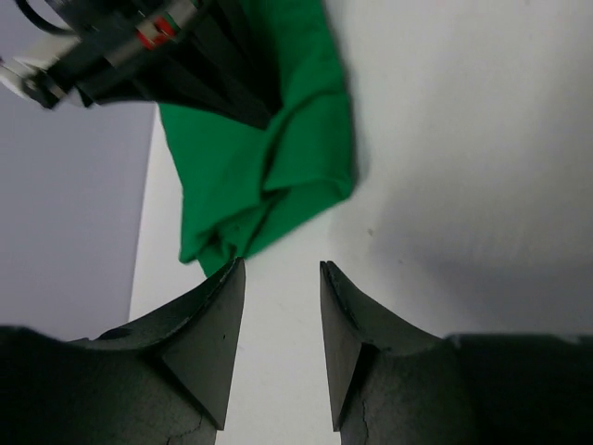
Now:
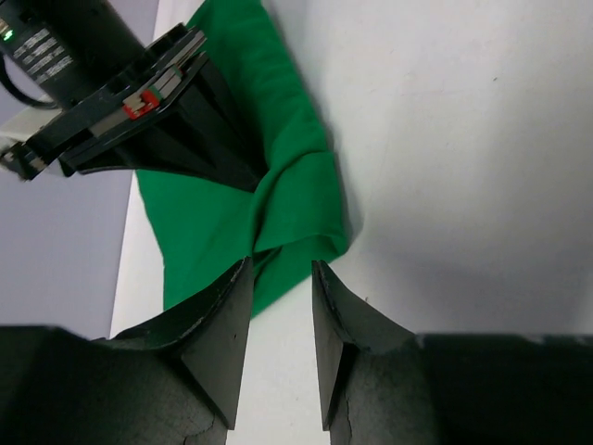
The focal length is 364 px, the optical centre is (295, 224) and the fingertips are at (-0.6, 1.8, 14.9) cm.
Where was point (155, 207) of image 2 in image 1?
[175, 138]
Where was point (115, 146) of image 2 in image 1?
[132, 77]
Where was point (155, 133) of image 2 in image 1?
[171, 65]
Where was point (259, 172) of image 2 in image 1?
[273, 109]
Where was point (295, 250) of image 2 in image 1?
[302, 192]
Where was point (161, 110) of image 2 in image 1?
[177, 41]
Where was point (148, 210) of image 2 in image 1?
[169, 141]
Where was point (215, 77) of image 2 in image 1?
[231, 6]
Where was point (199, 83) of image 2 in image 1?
[215, 12]
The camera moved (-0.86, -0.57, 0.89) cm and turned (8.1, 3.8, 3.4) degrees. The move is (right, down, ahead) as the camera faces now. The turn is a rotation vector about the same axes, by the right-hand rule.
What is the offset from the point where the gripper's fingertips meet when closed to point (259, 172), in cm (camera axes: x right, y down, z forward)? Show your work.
In image 1: (273, 109)
Lens distortion: small, but there's too little parallax to triangulate reliably
Depth by eye ≈ 22.7 cm
Right of the camera = (x - centre x) · depth / focal length = (259 - 295) · 22.7 / 364 = -2.2 cm
Down from the camera = (y - centre y) · depth / focal length = (172 - 224) · 22.7 / 364 = -3.2 cm
From the fingertips = (right, down, depth) - fingertips = (-2.2, -3.2, 22.7) - (-0.6, 1.8, 14.9) = (-1.6, -5.0, 7.8) cm
Between the fingers? no
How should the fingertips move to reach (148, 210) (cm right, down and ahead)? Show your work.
In image 1: (169, 141)
Lens distortion: small
Corrected for the turn = (169, 141) rotated by (-8.1, -3.8, -3.4) degrees = (141, 201)
Disparity in y = 201 - 210 = -9 px, too small to triangulate
Depth by eye ≈ 33.2 cm
Right of the camera = (x - centre x) · depth / focal length = (148 - 295) · 33.2 / 364 = -13.4 cm
Down from the camera = (y - centre y) · depth / focal length = (210 - 224) · 33.2 / 364 = -1.3 cm
From the fingertips = (right, down, depth) - fingertips = (-13.4, -1.3, 33.2) - (-0.6, 1.8, 14.9) = (-12.8, -3.1, 18.3) cm
Between the fingers? no
